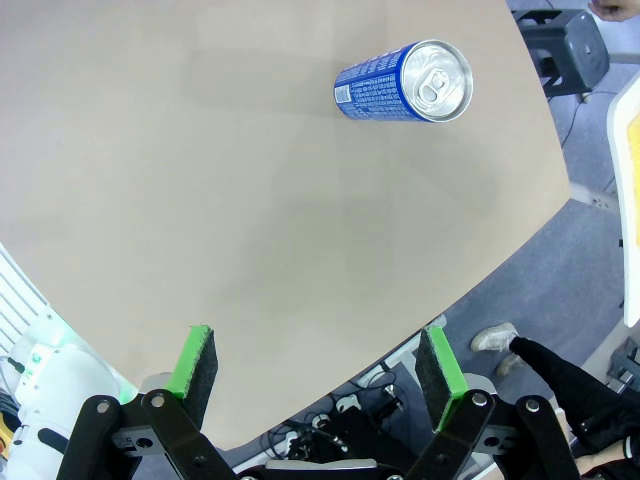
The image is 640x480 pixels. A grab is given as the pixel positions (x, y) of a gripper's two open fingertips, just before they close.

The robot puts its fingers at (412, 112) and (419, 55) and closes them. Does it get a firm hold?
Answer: No

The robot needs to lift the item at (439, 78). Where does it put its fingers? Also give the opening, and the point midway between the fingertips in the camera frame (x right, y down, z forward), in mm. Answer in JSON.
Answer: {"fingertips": [[404, 32], [424, 135]], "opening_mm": 73, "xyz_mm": [62, -110, 220]}

